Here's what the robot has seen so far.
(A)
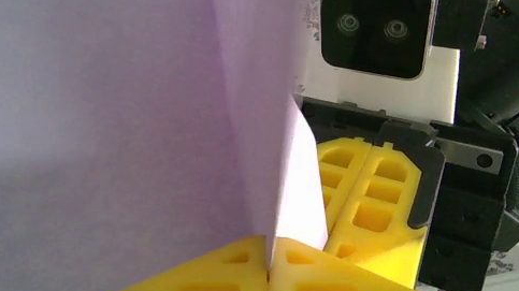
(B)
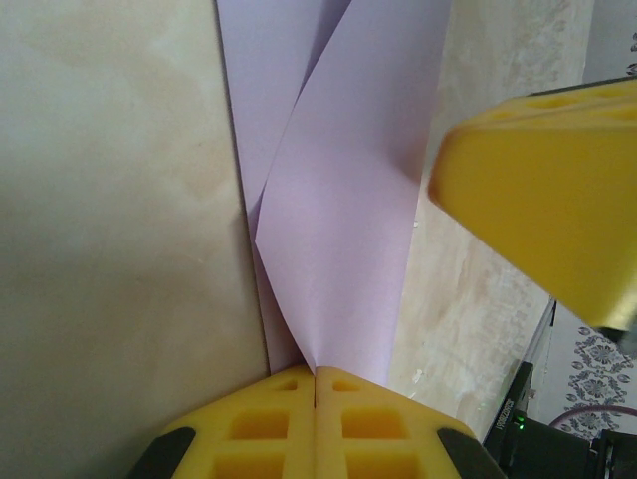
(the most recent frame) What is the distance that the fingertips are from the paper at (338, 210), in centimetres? about 4.2 cm
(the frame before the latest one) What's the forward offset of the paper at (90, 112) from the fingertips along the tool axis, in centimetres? about 9.4 cm
